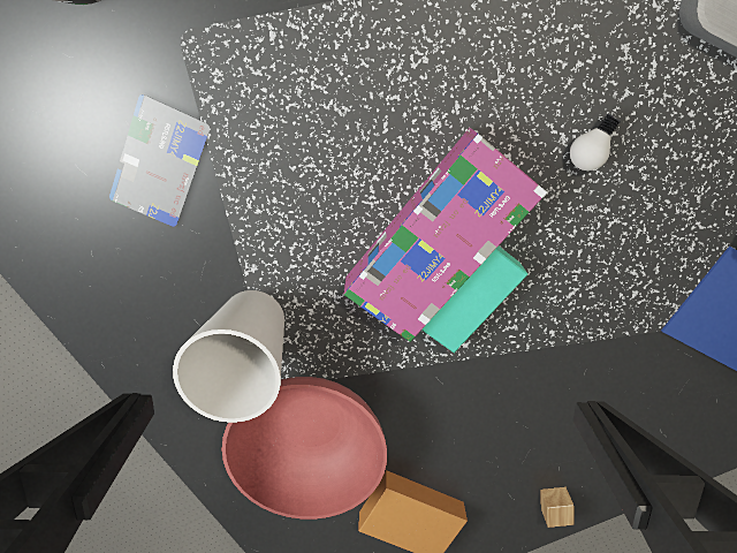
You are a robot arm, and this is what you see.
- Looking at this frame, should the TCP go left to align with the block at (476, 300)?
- no
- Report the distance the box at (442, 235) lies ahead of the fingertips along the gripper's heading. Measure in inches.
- 11.6 inches
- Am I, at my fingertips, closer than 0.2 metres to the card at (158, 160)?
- no
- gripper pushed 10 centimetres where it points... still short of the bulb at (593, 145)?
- yes
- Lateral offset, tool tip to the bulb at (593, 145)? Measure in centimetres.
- right by 15.7 centimetres
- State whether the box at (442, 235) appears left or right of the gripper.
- right
